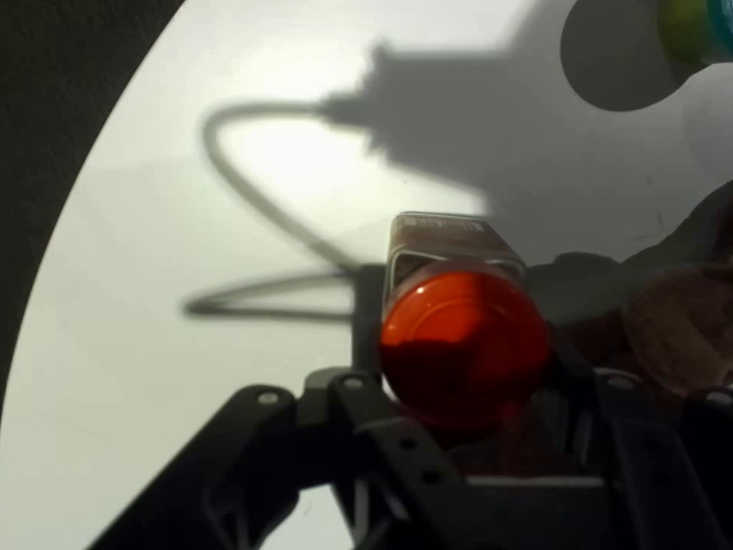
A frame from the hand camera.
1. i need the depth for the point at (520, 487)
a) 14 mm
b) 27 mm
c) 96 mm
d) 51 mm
c
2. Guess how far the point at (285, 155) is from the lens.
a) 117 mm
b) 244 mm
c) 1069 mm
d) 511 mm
b
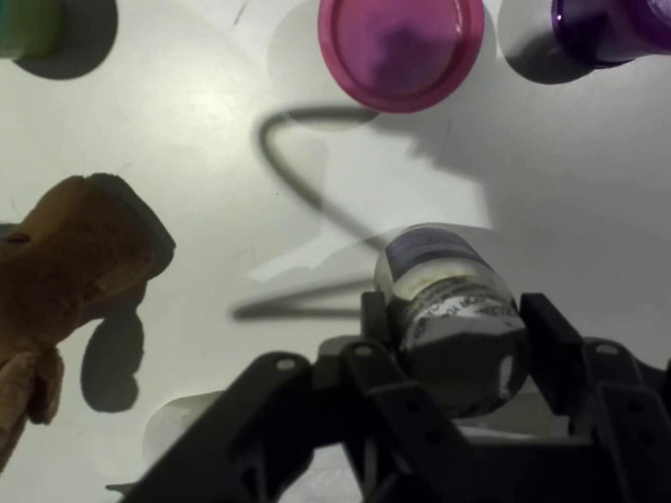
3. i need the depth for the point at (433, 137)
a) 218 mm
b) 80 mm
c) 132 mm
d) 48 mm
a
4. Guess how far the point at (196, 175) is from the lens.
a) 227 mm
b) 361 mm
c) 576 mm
a
